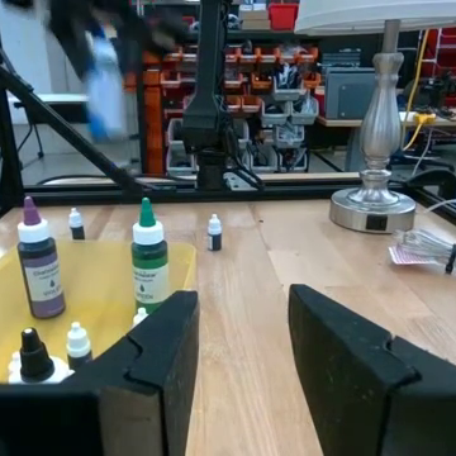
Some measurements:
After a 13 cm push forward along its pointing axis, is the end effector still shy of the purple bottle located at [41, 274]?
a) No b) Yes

b)

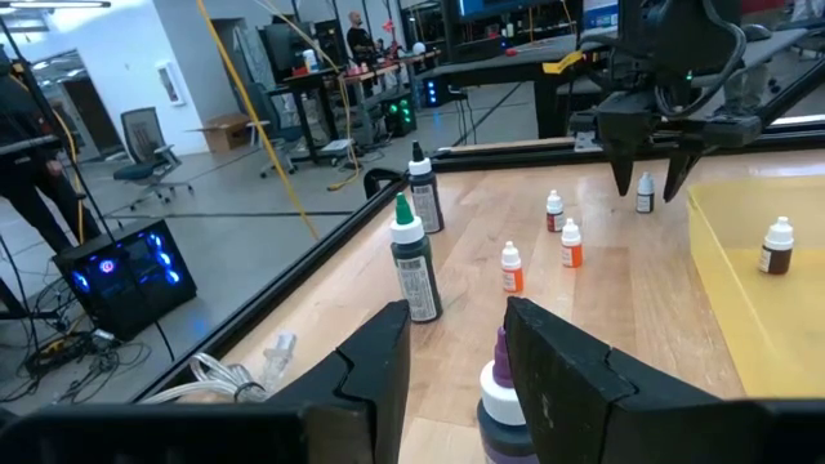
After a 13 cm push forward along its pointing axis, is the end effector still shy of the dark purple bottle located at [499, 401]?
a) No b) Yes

a)

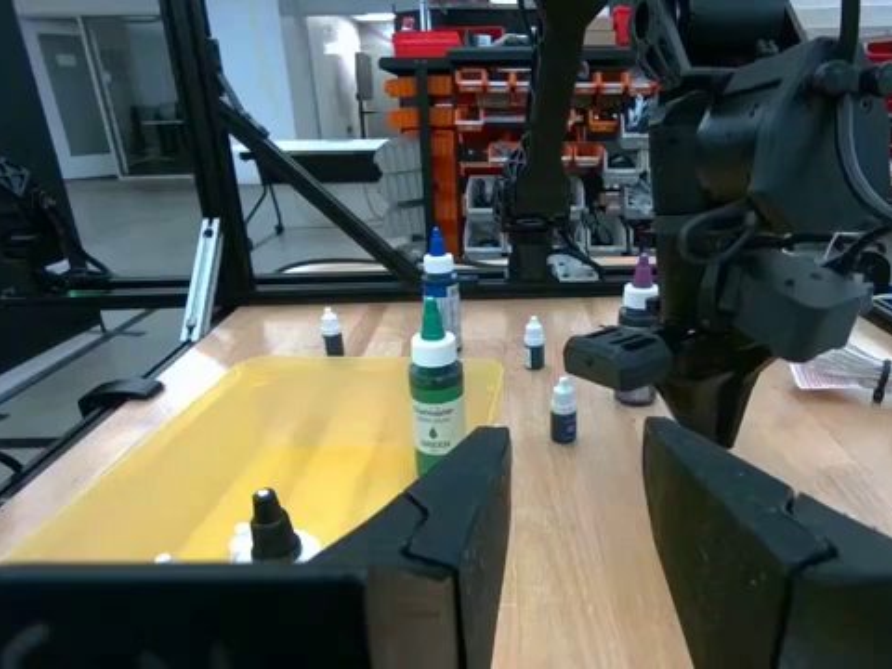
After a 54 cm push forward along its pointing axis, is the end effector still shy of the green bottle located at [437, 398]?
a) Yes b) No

b)

